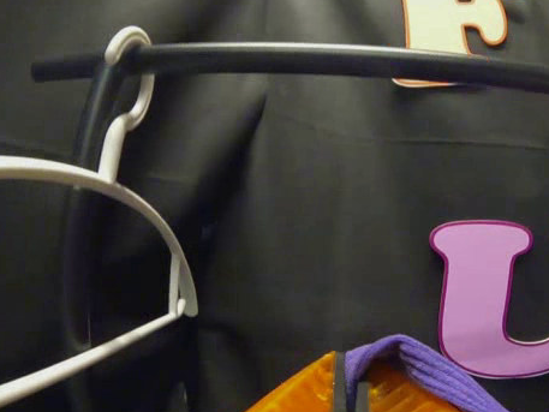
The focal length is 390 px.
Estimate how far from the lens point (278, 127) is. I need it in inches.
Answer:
21.0 in
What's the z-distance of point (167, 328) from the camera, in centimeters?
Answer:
44.5 cm
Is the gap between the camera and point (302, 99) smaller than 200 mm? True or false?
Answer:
False
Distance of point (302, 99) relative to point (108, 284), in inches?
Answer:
15.3 in
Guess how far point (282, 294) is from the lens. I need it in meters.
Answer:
0.484 m
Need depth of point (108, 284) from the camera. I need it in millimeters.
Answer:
362 mm
